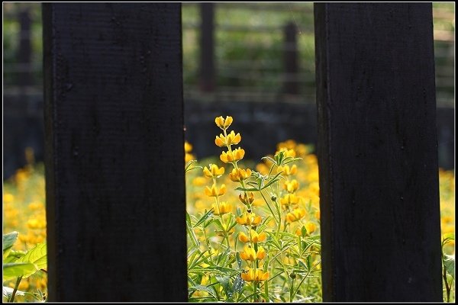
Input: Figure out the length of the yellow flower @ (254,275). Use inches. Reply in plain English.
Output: The maximum extent of the yellow flower @ (254,275) is roughly 1.2 inches.
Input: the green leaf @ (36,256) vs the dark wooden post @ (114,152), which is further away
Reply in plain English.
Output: From the camera's viewpoint, the farther of the green leaf @ (36,256) and the dark wooden post @ (114,152) is the green leaf.
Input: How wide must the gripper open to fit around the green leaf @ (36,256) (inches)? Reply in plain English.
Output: The green leaf @ (36,256) has a width of 1.3 inches.
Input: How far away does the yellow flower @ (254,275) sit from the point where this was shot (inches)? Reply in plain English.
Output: The distance between the camera and the yellow flower @ (254,275) comes out to 46.1 inches.
